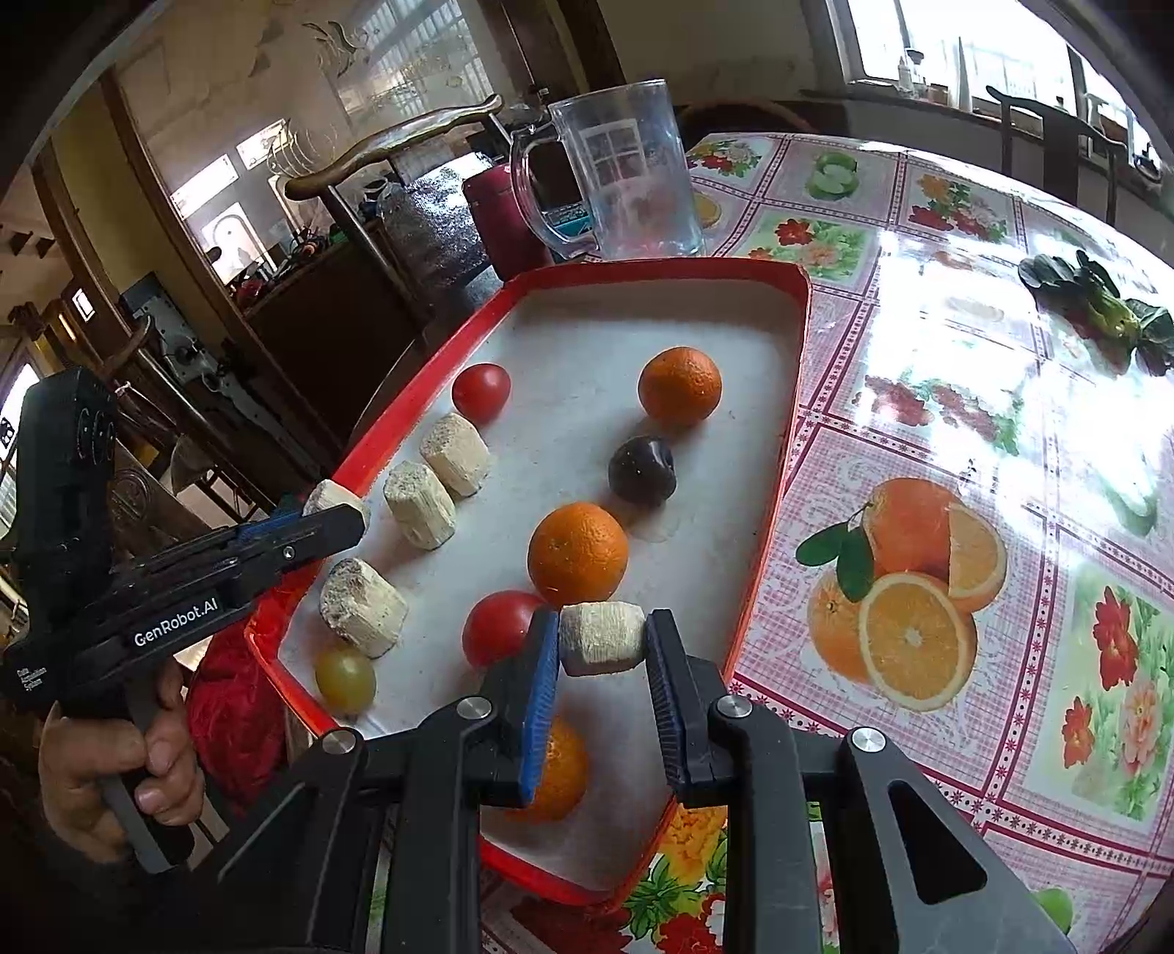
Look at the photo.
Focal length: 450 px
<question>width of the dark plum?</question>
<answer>The dark plum: about 2.7cm.</answer>
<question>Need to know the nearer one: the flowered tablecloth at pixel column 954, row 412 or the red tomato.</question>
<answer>It looks like the red tomato is nearer.</answer>
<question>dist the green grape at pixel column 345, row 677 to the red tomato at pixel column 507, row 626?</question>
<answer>Around 7.7cm.</answer>
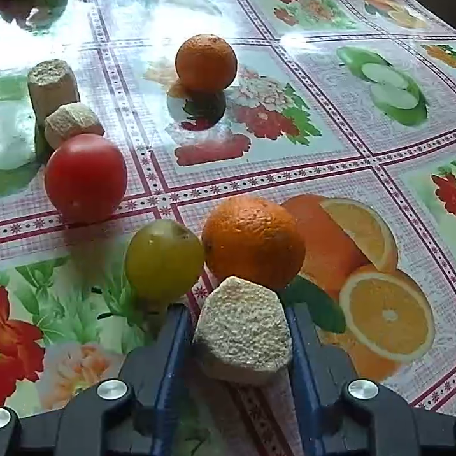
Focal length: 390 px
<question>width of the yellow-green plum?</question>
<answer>The yellow-green plum: about 2.8cm.</answer>
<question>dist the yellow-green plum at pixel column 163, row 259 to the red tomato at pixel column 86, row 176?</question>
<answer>Around 4.2cm.</answer>
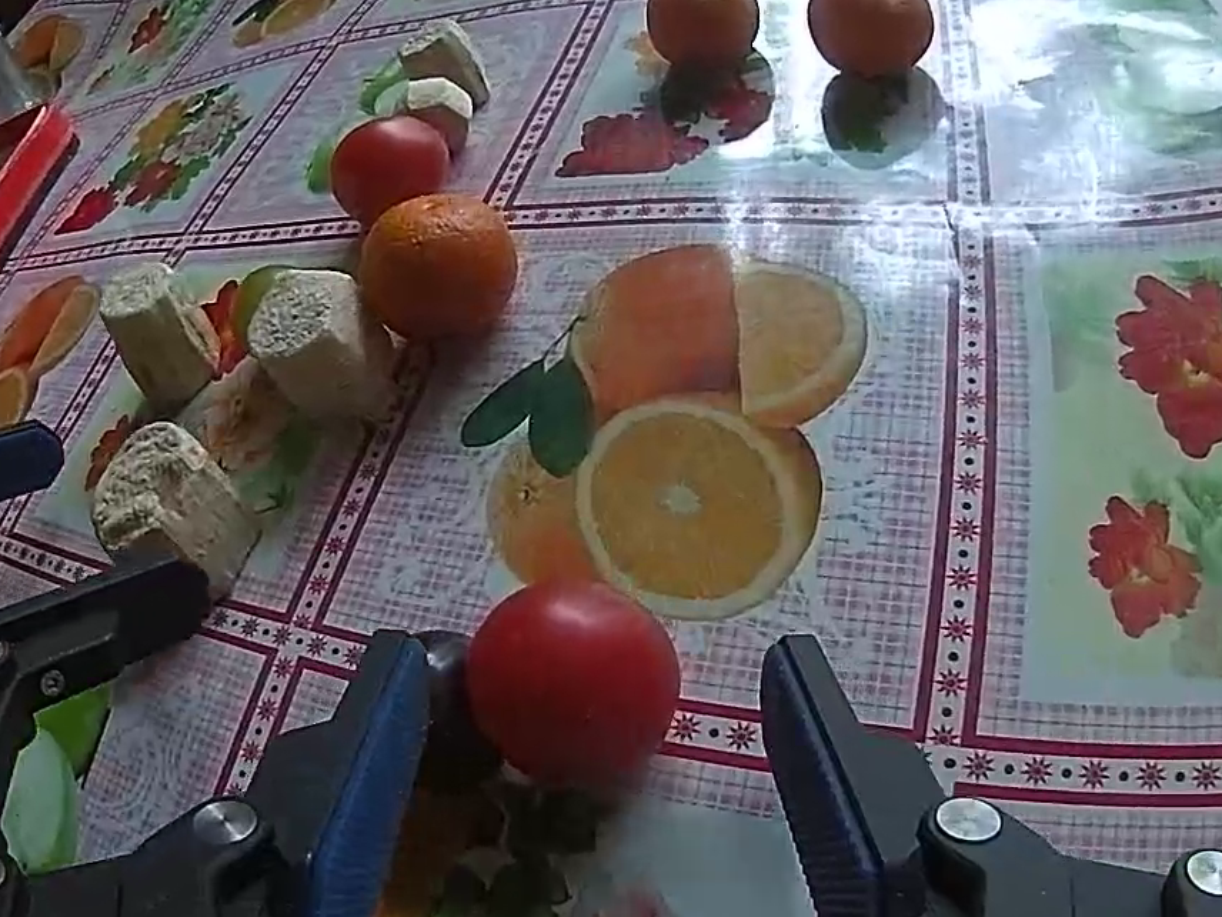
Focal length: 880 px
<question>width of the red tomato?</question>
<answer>The red tomato: about 3.3cm.</answer>
